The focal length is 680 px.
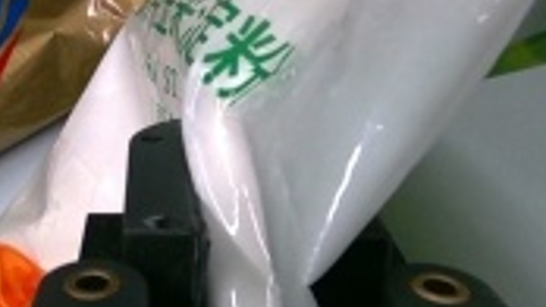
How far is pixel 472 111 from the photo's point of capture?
0.196 meters

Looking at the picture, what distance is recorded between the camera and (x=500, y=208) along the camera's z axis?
0.178 m

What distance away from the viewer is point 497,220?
0.177m

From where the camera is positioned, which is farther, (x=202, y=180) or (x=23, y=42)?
(x=23, y=42)

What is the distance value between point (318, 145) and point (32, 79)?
5.26 inches

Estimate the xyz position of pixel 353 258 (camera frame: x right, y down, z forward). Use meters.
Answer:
(0.009, 0.012, 0.079)

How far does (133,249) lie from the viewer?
0.073 m

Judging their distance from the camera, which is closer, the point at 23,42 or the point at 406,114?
the point at 406,114

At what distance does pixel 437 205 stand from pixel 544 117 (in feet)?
0.127

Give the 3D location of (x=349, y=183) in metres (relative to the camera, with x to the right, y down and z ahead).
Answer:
(0.008, 0.003, 0.081)

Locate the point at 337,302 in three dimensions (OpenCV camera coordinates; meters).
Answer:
(0.007, 0.017, 0.079)

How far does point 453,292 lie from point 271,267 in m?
0.019

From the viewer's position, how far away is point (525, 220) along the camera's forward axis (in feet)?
0.577

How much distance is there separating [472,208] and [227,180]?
0.109 metres

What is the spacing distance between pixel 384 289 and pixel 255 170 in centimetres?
2.2

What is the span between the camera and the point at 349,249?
3.14 inches

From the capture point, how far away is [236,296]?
0.076 metres

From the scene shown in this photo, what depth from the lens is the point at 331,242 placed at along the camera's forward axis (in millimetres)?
78

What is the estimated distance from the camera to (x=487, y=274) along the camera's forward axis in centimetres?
16.9
